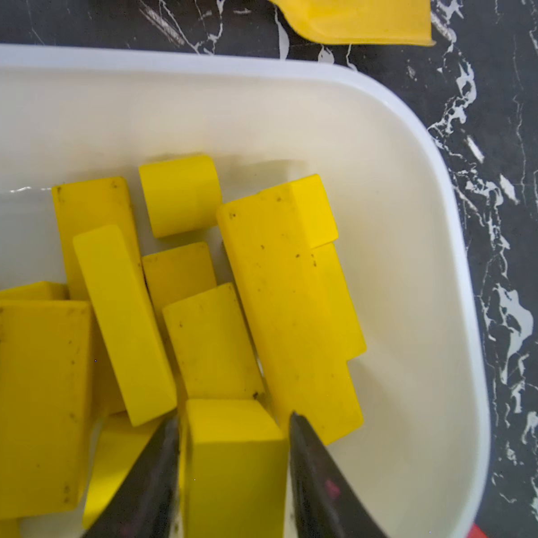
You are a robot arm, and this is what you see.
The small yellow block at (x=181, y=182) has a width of 3.0 centimeters.
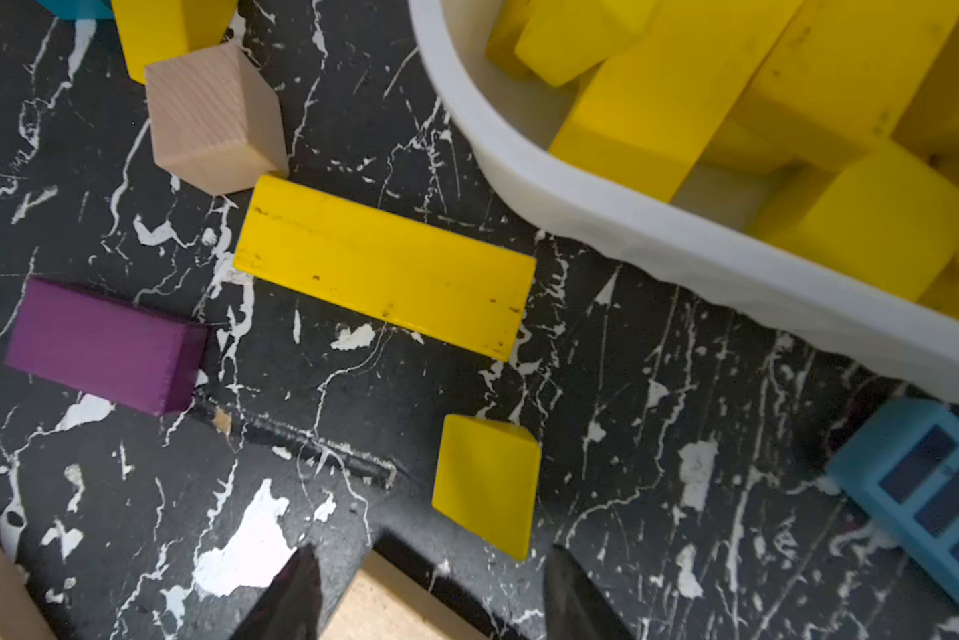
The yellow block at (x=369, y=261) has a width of 2.9 centimeters.
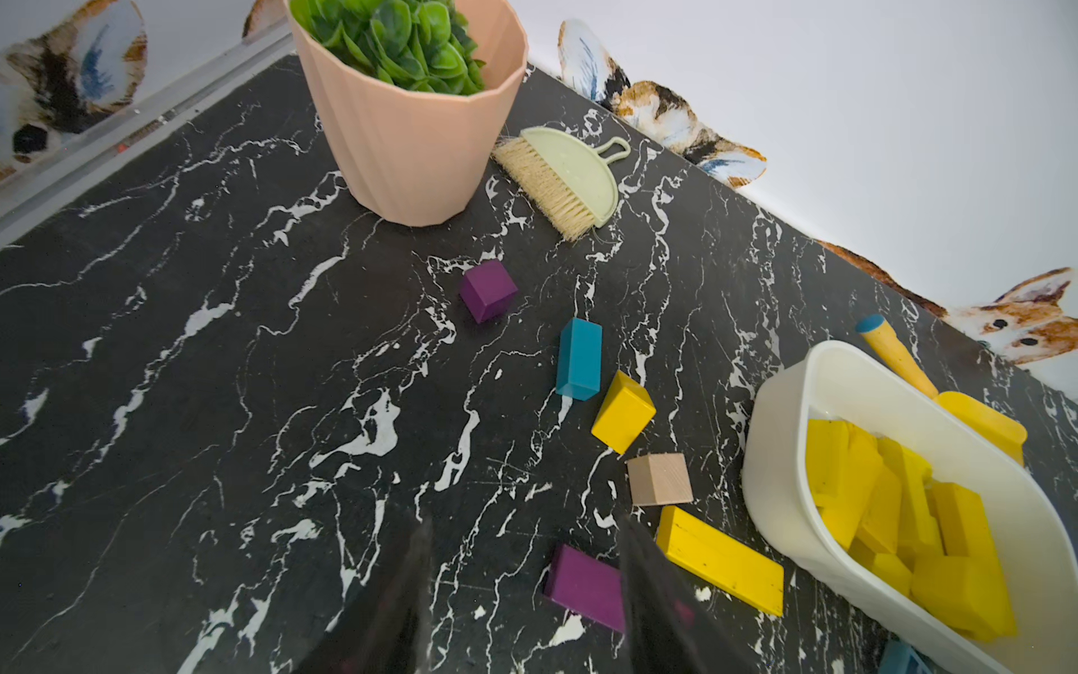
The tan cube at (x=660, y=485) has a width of 3.8 centimeters.
